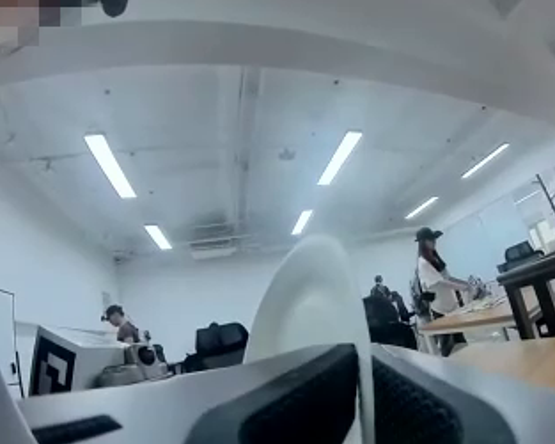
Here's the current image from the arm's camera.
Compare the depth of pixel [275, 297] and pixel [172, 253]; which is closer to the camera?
pixel [275, 297]
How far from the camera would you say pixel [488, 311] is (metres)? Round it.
1.4
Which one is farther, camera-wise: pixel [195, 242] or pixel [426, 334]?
pixel [195, 242]
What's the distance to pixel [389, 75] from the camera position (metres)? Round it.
1.3
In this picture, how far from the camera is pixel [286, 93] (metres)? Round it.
3.1
